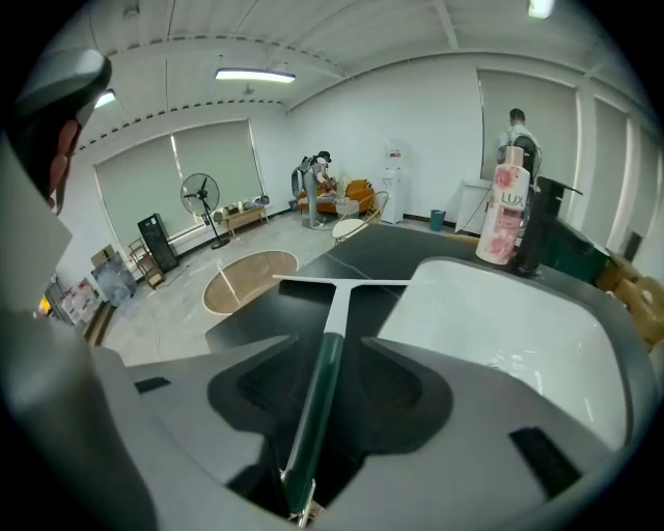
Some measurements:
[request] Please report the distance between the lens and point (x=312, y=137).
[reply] approximately 307.5 centimeters
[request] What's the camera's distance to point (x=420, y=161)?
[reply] approximately 204.1 centimeters
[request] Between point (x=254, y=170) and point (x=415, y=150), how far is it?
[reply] approximately 344.9 centimeters
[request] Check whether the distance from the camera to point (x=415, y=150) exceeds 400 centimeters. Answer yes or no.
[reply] no
